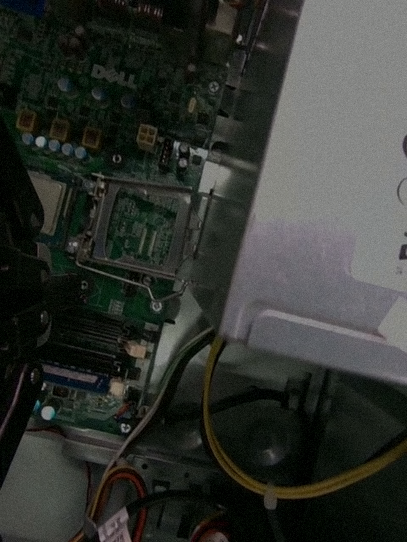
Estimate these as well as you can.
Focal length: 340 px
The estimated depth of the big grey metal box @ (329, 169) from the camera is 57 millimetres.
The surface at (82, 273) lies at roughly 191 millimetres from the camera.
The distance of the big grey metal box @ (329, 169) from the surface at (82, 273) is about 162 millimetres.
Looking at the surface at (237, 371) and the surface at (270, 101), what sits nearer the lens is the surface at (270, 101).
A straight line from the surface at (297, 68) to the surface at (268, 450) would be 217 millimetres long.
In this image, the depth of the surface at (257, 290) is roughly 56 millimetres.
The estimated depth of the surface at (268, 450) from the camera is 212 millimetres.
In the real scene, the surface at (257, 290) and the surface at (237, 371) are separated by 164 millimetres, point to point.
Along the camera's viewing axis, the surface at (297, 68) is 57 millimetres out.
